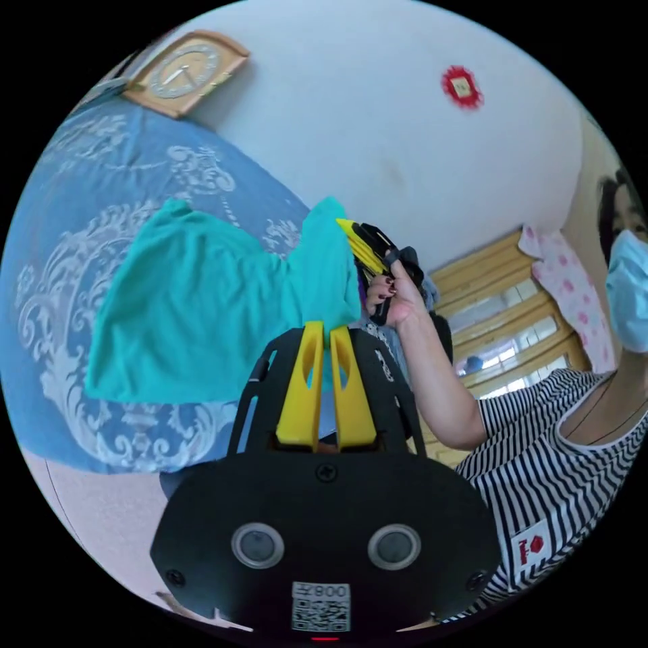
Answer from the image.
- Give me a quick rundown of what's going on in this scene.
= A person in a face mask is holding a hand-held gripper out over a patterned cloth surface with a piece of fabric lying on it. Another gripper, the one carrying the camera, reaches in from the bottom of the view. Behind them are a plain wall with a small decoration, a clock and some slatted furniture.
- I need to know if pixel 443,305 is closer than 4.8 metres to the camera. True or false?
= true
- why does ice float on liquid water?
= Water expands as it freezes, so ice is less dense than the liquid.
- Which is farther out, pixel 353,167 or the blue green shirt @ 203,310?
= pixel 353,167
- camera to pixel 435,261 distance pls
Give it in m. Digits only.
= 2.29
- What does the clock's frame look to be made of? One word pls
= Wood
- Could you work out the distance between pixel 227,429 and pixel 353,167 in m? Digits only.
= 1.62
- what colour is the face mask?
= The face mask is light blue.
